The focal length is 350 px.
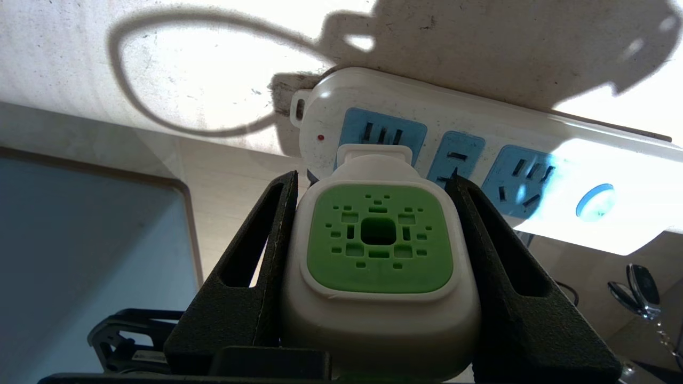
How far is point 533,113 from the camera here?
15.0 cm

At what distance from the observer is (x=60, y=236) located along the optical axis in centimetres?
95.1

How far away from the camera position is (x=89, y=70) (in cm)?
19.0

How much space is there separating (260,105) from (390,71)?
0.234 feet

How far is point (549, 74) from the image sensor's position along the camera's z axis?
0.493 ft

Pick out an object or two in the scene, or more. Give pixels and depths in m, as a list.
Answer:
- white power strip [480, 128]: 0.143 m
- flat dark slab [90, 250]: 0.945 m

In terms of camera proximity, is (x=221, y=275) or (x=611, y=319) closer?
(x=221, y=275)

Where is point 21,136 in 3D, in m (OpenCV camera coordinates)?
(-1.084, -0.205, 1.182)

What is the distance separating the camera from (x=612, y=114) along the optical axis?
15.6cm

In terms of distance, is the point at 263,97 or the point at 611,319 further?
the point at 611,319

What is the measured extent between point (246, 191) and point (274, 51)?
42.54 inches

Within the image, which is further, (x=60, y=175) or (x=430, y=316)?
(x=60, y=175)

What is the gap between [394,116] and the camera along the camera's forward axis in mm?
145

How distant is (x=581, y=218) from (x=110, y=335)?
0.41 metres

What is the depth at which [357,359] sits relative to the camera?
7.2cm

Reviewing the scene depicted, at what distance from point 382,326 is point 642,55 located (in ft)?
0.52

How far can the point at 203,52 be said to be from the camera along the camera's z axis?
0.17 metres

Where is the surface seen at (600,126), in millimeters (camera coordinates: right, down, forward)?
(116, -32, 157)
